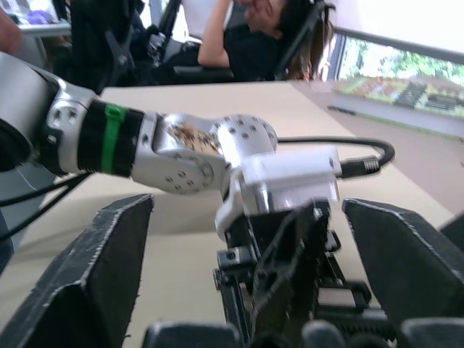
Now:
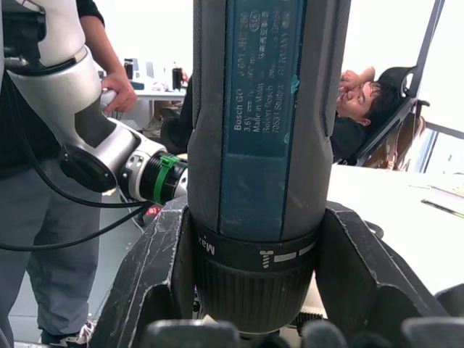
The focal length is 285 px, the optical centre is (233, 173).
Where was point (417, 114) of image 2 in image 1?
[325, 19]
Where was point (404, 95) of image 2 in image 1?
[312, 1]
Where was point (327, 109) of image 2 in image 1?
moved
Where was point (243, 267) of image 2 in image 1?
moved
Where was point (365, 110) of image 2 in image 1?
[274, 21]
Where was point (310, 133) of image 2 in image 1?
moved
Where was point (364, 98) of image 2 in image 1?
[271, 8]
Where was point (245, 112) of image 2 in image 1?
moved
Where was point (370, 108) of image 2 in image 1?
[279, 18]
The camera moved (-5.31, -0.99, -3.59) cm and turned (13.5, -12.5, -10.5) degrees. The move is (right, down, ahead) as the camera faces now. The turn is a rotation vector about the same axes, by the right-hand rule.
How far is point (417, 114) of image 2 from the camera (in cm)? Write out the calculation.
Same point in image 1: (325, 19)
Lens distortion: small
Without the rotation = (325, 19) rotated by (-13.5, 12.5, 10.5) degrees = (410, 110)
Shift in x = 410 − 417 = -7 px, too small to triangulate
Depth by eye ≈ 117.7 cm
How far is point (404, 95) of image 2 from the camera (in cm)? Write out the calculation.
Same point in image 1: (312, 1)
Lens distortion: small
Without the rotation = (312, 1) rotated by (-13.5, 12.5, 10.5) degrees = (397, 93)
Shift in x = 397 − 404 = -7 px, too small to triangulate
Depth by eye ≈ 118.0 cm
